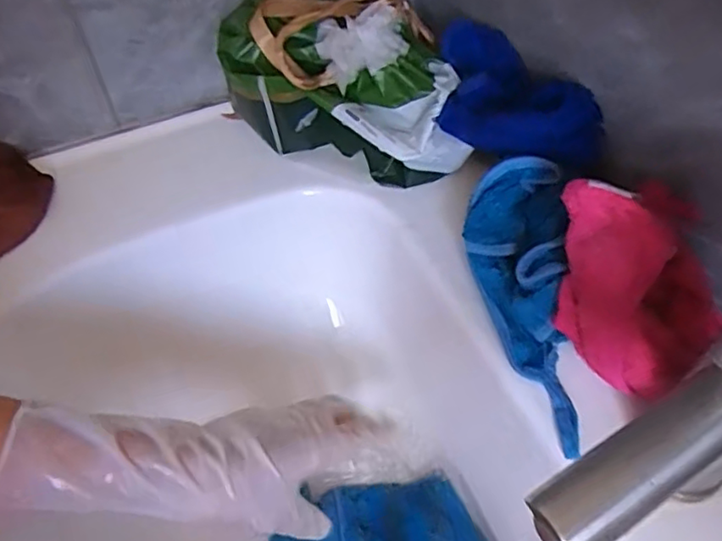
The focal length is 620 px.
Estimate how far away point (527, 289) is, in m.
0.367
